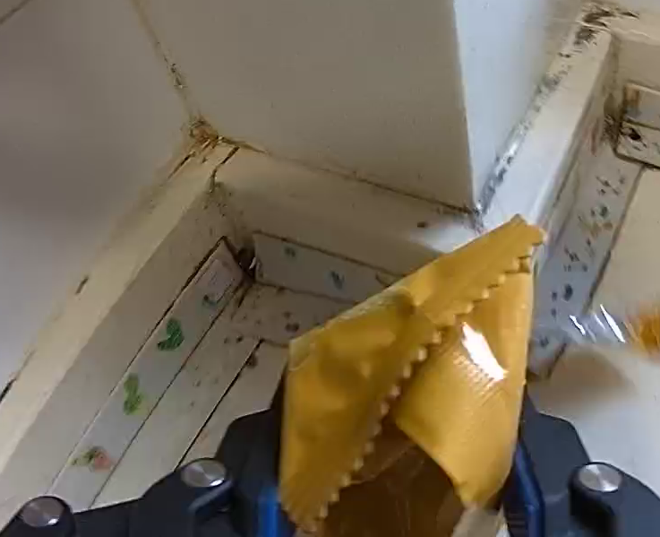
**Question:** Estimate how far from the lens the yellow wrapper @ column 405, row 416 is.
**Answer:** 3.0 inches.

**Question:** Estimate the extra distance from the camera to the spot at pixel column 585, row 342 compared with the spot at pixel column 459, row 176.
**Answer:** 0.9 inches.

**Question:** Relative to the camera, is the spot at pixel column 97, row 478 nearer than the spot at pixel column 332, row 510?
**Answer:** No.

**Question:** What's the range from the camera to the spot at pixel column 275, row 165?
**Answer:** 5.8 inches.

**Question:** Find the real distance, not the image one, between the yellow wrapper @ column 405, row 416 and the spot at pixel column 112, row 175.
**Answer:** 4.1 inches.

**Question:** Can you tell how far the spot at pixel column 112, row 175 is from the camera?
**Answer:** 5.5 inches.

